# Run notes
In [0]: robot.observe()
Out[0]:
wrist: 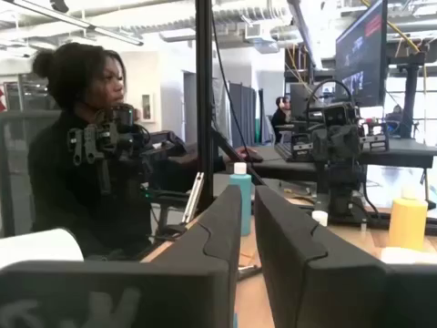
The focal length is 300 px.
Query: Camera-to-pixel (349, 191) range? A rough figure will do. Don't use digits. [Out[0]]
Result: seventy-two centimetres
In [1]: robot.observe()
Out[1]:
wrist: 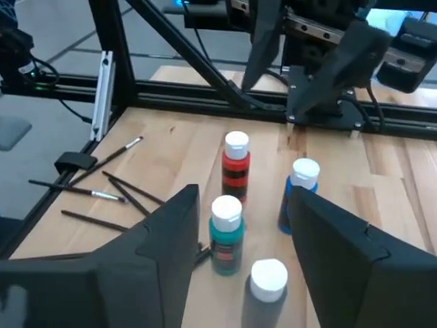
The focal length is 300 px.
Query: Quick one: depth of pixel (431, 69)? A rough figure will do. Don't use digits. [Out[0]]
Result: four hundred sixty-one centimetres
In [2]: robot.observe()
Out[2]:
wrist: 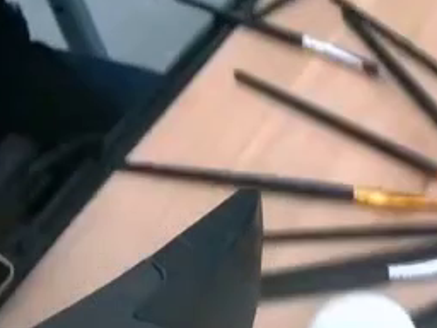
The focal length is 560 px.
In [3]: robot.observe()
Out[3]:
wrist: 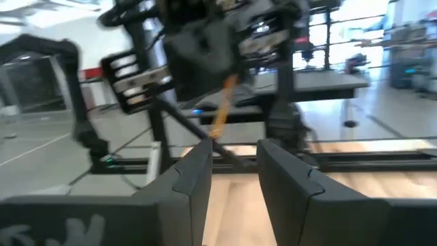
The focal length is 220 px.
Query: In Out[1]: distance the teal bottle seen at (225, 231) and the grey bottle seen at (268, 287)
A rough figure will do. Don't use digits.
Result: seven centimetres
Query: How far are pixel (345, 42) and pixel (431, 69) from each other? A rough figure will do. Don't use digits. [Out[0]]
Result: four hundred forty-three centimetres
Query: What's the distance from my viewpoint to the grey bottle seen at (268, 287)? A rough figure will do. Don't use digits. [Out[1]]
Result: twenty-one centimetres
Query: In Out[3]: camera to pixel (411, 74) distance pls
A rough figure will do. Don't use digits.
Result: four hundred two centimetres
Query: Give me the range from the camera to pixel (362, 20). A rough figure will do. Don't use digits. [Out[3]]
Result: four hundred forty centimetres
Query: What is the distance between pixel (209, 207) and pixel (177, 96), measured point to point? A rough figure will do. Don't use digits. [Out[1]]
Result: twenty-seven centimetres
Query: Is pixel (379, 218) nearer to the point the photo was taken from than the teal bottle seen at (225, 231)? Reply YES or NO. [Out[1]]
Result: NO
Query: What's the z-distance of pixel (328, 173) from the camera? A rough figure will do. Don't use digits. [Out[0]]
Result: seventy-three centimetres
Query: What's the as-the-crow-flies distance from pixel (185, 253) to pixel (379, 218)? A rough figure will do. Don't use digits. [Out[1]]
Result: thirty-six centimetres
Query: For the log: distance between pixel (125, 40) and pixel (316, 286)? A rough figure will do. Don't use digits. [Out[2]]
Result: one hundred fifty-one centimetres
